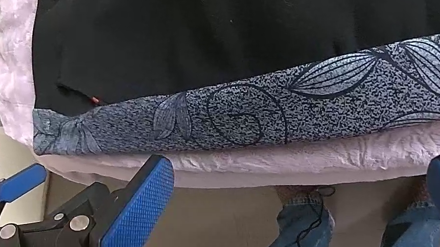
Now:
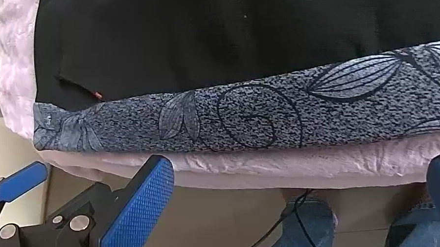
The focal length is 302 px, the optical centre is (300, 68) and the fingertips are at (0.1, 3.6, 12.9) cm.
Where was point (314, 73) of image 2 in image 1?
[295, 72]
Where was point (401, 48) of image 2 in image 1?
[377, 46]
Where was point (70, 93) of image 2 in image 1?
[69, 98]
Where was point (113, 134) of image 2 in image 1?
[110, 137]
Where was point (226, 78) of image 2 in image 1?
[217, 79]
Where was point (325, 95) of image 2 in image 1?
[307, 92]
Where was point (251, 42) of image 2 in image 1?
[239, 45]
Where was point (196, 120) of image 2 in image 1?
[188, 119]
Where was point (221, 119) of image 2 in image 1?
[211, 118]
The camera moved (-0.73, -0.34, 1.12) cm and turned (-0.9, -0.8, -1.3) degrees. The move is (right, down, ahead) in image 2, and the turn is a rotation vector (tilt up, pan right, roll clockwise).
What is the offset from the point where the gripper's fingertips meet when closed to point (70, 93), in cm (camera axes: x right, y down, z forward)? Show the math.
Same point in image 1: (69, 98)
Lens distortion: too large to triangulate
Depth ≈ 24.0 cm
Right of the camera ≈ -23.4 cm
Down from the camera ≈ 2.5 cm
Offset = (right, down, depth) − fingertips = (-23.4, 2.5, 24.0) − (0.1, 3.6, 12.9) = (-23.5, -1.1, 11.1) cm
Is that point where the fingertips would close? no
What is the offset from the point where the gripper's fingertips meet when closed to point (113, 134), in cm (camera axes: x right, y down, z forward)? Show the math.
Same point in image 1: (110, 137)
Lens distortion: too large to triangulate
Depth ≈ 21.5 cm
Right of the camera ≈ -15.8 cm
Down from the camera ≈ 5.6 cm
Offset = (right, down, depth) − fingertips = (-15.8, 5.6, 21.5) − (0.1, 3.6, 12.9) = (-15.9, 2.0, 8.6) cm
Is that point where the fingertips would close? no
